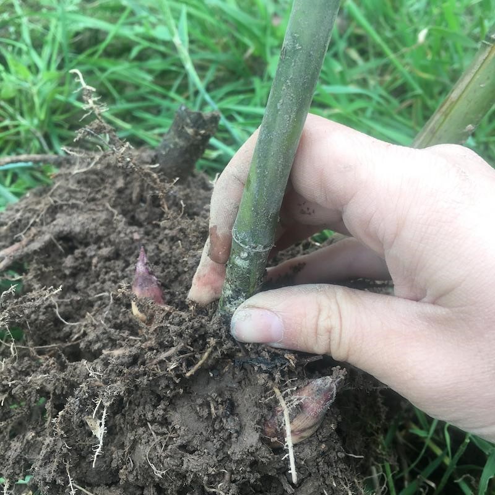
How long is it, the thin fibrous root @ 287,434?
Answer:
27 mm
